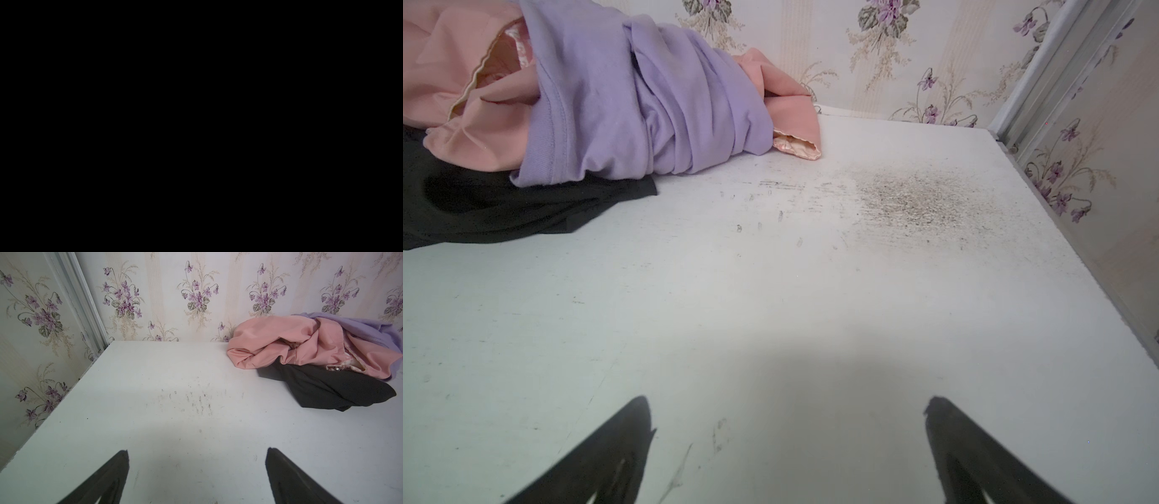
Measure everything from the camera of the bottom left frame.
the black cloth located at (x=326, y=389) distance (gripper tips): 12 inches
